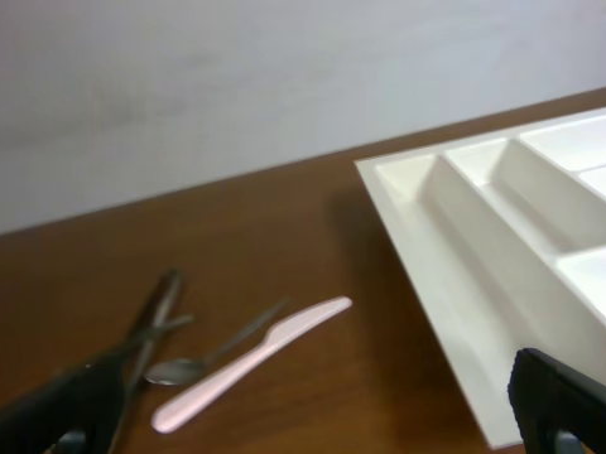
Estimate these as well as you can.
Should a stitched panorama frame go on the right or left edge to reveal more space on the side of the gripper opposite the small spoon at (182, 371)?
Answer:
right
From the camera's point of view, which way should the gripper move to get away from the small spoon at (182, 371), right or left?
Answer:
right
